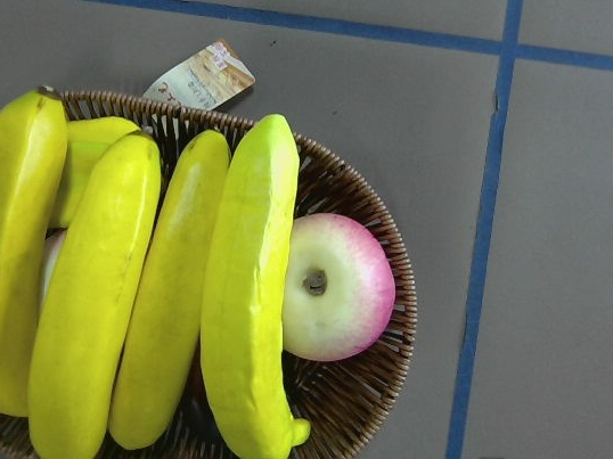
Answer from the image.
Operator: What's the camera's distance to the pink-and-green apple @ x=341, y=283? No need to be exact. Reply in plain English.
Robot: 0.27 m, roughly.
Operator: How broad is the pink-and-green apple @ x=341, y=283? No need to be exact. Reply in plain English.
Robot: Maybe 0.06 m.
